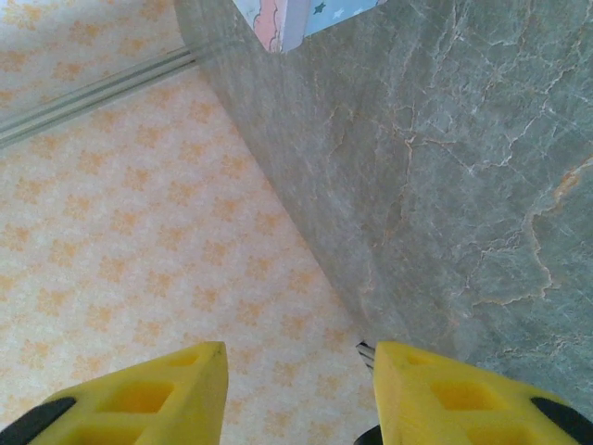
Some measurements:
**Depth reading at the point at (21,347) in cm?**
65.9 centimetres

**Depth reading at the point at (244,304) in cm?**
74.2 centimetres

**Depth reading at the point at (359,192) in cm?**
36.6 centimetres

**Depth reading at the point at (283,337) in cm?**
74.4 centimetres

